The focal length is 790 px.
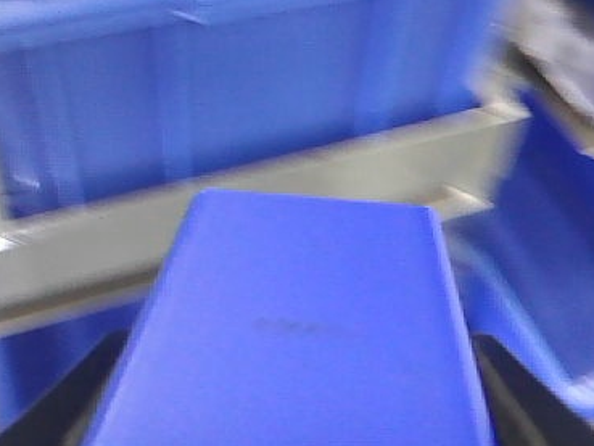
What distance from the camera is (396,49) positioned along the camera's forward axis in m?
0.54

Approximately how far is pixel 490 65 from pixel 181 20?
23.9 centimetres

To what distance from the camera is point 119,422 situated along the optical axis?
8.5 cm

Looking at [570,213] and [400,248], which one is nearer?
[400,248]

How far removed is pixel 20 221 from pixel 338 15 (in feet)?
0.79

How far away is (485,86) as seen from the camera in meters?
0.59

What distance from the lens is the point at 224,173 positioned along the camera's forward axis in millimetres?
532

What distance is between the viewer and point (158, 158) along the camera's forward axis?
50.9 centimetres

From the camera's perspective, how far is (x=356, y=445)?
0.279ft

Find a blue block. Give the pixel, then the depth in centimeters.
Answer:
(305, 300), 10.7 centimeters

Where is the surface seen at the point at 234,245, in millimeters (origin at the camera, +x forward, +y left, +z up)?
(119, 9, -3)

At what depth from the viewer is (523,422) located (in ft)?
0.29

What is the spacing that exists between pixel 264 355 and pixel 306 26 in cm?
39.5

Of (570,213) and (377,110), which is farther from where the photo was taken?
(570,213)

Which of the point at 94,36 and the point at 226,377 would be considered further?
the point at 94,36

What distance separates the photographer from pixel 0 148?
19.93 inches

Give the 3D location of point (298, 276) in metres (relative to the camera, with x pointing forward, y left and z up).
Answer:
(0.112, 0.000, -0.007)

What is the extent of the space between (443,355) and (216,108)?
0.41m
